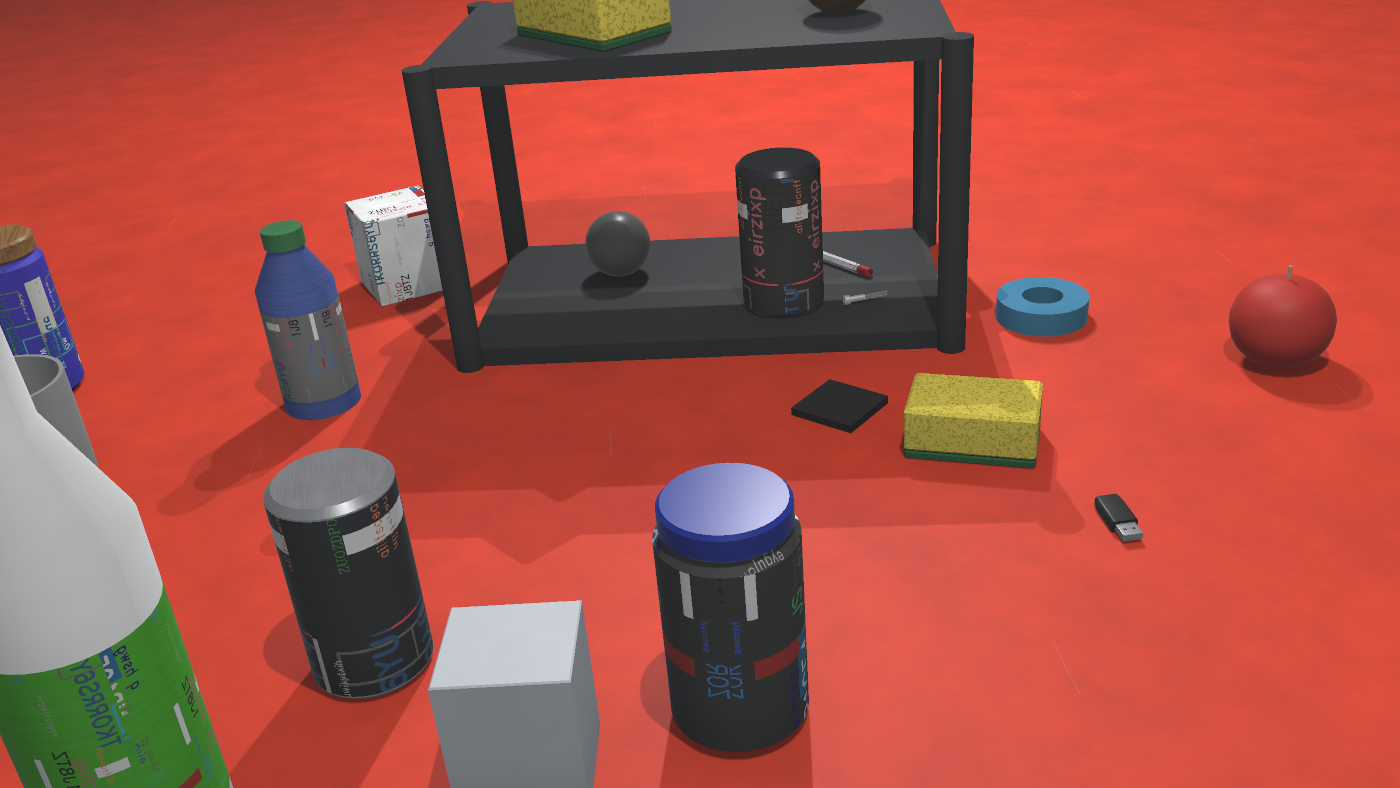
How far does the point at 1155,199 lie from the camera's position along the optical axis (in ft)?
4.027

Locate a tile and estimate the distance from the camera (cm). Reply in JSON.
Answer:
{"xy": [839, 405], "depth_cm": 91.0}

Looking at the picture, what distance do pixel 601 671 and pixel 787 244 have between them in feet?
1.373

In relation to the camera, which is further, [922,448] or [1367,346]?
[1367,346]

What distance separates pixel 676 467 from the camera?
34.05 inches

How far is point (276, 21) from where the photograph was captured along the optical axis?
229.7 centimetres

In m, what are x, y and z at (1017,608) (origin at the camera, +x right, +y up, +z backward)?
(0.176, -0.119, -0.708)

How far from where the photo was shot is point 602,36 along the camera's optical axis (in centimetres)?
90.4

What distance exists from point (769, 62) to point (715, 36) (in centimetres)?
5.8

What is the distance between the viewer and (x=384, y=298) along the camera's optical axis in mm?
1137

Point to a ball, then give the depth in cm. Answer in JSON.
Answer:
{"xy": [617, 243], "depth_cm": 108.4}

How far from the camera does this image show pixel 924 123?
3.644ft

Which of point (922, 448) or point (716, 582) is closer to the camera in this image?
point (716, 582)

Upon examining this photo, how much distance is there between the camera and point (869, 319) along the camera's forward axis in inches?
39.67

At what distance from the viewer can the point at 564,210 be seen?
1.323 meters

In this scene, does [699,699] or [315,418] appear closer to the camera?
[699,699]

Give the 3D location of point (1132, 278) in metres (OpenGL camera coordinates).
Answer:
(0.364, 0.097, -1.075)

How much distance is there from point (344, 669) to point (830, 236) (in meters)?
0.651

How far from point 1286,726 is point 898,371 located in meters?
0.410
